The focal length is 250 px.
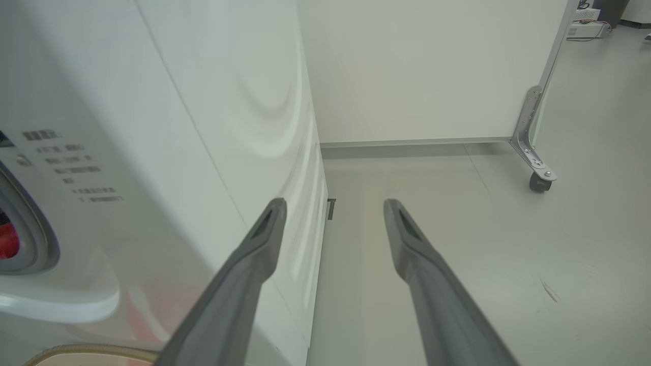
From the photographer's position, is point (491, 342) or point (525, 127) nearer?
point (491, 342)

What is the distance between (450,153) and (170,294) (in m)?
0.899

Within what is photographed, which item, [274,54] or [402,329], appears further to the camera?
[402,329]

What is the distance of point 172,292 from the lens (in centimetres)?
21.2

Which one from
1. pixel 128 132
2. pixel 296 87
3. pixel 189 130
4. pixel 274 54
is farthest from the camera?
pixel 296 87

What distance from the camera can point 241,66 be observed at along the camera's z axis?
0.235 metres

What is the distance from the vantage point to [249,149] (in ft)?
0.803

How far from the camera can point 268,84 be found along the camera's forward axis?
306 millimetres

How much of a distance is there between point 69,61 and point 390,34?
68.2cm

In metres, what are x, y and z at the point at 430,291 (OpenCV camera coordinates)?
(0.031, 0.026, 0.070)

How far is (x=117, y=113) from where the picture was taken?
11.2cm

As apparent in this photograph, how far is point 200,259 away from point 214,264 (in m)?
0.012

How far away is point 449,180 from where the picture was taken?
0.751 m

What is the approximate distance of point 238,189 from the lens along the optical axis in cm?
21.8

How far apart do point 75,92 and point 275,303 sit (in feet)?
0.858

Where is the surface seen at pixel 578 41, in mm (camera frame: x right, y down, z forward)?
(1916, -1178, 1671)

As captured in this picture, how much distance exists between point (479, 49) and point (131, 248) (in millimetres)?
808

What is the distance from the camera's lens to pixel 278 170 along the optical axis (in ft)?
1.067

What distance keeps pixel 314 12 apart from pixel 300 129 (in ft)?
1.146

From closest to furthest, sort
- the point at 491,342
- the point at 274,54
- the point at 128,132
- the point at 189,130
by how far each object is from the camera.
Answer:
the point at 491,342 → the point at 128,132 → the point at 189,130 → the point at 274,54

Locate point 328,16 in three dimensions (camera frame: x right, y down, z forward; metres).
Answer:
(0.019, -0.450, 0.591)

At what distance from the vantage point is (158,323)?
0.270m

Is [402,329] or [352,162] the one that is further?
[352,162]
